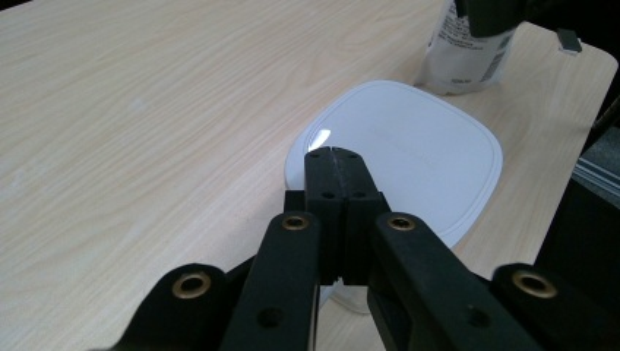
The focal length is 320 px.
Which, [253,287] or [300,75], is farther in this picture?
[300,75]

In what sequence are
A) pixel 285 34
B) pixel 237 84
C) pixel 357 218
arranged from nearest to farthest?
pixel 357 218 → pixel 237 84 → pixel 285 34

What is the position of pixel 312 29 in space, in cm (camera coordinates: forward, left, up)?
(38.3, -0.2, 17.7)

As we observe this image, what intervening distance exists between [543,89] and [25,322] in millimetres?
484

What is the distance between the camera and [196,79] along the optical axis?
1.056 feet

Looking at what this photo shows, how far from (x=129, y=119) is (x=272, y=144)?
0.134 metres

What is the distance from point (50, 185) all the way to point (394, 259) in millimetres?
284

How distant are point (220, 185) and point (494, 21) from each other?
0.205 metres

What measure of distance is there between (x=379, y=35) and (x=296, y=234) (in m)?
0.371

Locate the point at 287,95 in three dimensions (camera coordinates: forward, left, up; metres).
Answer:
(0.314, 0.023, 0.079)

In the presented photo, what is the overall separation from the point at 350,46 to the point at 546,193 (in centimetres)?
24.7

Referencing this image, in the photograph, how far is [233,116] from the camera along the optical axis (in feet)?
0.969

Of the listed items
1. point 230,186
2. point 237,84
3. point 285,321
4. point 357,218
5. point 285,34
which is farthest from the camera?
point 285,34

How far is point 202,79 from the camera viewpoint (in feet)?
1.058

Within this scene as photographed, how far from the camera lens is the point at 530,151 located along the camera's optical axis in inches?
11.35

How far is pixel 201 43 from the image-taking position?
35.8cm

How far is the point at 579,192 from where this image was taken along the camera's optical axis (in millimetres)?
281

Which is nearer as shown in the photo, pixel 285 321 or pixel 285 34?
pixel 285 321

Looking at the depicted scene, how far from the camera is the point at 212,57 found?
0.344 m

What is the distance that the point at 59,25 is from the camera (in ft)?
1.201

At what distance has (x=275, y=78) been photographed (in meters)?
0.328

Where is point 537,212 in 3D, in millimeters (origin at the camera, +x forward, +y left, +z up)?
(251, -181, -29)

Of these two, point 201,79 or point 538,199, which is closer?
point 538,199
